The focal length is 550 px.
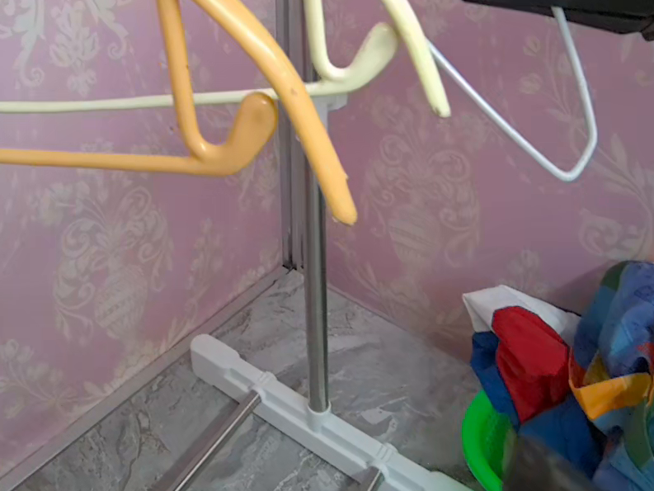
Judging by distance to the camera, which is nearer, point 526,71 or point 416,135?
point 526,71

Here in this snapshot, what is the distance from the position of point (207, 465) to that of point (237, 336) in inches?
7.54

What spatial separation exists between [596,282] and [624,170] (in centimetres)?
13.1

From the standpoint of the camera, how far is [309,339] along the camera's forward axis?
59.3cm

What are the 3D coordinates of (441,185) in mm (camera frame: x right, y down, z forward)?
(142, -78, 751)

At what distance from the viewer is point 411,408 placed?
0.729 meters

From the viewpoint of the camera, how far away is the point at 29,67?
1.601ft

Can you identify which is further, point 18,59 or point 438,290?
point 438,290

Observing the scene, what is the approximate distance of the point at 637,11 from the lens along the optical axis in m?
0.248

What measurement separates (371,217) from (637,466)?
44.8cm

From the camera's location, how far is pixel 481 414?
60.8cm

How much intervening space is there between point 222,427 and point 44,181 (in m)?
0.330

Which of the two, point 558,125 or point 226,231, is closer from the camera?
point 558,125

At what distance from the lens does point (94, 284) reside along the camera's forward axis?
65.3cm

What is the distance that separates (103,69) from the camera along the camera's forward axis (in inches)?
21.79

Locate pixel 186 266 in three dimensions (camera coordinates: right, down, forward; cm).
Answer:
(-20.1, 2.7, 77.5)

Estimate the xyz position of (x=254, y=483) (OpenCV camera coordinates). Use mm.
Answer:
(-85, 238, 645)

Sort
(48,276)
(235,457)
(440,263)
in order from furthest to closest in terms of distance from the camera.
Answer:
(440,263)
(235,457)
(48,276)

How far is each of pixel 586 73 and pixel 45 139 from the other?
1.818 ft

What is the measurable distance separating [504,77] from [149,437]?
56.7 centimetres

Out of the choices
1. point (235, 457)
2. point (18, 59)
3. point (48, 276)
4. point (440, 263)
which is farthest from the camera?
point (440, 263)

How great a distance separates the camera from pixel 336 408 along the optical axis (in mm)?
726

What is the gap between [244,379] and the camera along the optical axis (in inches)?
27.70
